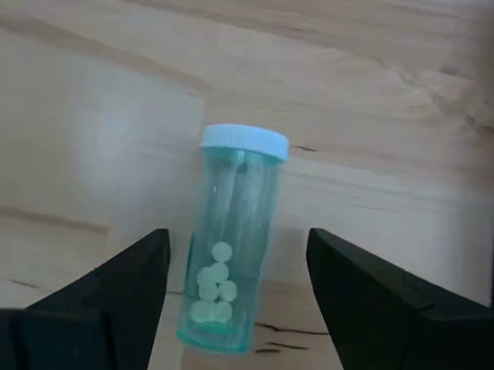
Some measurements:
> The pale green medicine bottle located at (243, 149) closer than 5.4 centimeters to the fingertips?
Yes
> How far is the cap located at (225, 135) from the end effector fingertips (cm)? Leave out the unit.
3.6
